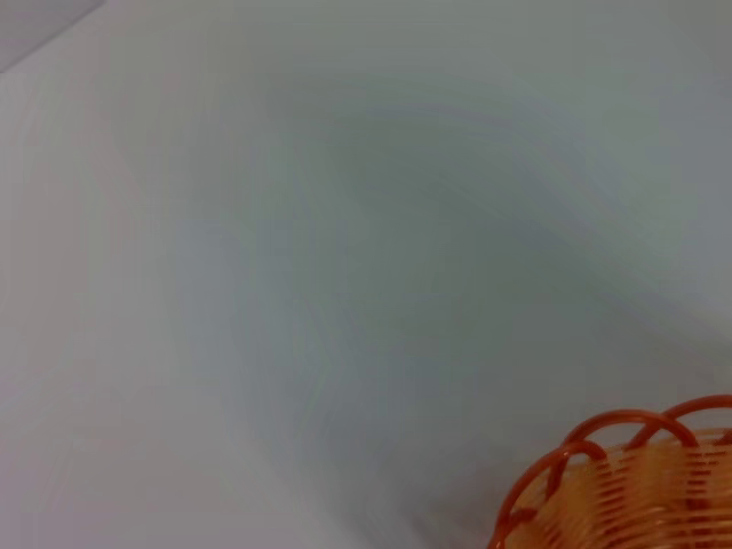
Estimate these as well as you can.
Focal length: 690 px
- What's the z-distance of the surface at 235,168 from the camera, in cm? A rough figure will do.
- 29 cm.
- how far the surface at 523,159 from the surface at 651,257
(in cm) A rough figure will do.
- 6 cm.
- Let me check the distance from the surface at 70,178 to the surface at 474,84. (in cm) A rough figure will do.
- 18 cm.
